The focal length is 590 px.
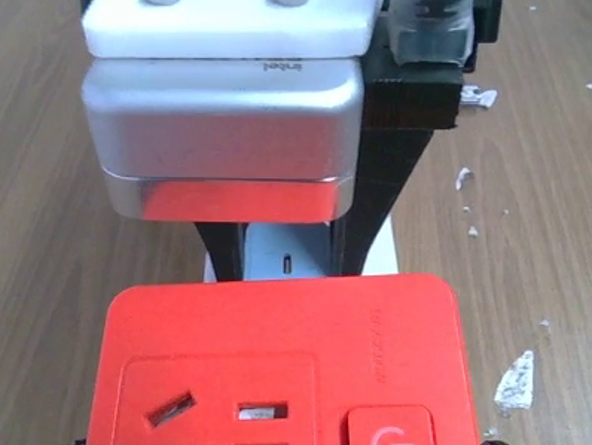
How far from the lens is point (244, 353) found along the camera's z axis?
0.297 feet

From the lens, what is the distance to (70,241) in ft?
0.96

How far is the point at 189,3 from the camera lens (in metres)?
0.09

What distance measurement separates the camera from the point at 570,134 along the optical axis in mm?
315

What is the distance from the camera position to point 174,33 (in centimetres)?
8.4

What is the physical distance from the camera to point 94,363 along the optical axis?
0.807ft

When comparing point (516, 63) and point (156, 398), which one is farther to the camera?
point (516, 63)

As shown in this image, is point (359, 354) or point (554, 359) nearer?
point (359, 354)

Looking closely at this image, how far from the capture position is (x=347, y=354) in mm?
90

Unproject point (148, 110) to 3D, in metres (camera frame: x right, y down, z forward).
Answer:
(-0.021, -0.016, 0.084)

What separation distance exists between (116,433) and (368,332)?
0.04 m

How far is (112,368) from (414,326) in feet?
0.16

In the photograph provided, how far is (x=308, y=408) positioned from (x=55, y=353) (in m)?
0.20

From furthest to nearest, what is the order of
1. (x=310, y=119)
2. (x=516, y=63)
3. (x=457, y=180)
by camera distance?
(x=516, y=63)
(x=457, y=180)
(x=310, y=119)

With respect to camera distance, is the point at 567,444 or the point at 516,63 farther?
the point at 516,63

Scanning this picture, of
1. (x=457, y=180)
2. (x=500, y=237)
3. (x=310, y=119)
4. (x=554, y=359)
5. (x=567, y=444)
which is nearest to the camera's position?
(x=310, y=119)

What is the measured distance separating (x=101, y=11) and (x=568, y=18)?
1.221 feet

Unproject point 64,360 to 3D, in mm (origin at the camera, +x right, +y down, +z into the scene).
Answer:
(-101, 60, 248)

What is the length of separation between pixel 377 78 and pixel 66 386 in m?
0.21

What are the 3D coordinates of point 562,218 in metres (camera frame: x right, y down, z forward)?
(0.125, -0.002, 0.278)

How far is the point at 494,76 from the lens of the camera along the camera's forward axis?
352mm

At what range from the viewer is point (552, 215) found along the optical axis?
280 mm

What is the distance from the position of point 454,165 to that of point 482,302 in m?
0.08
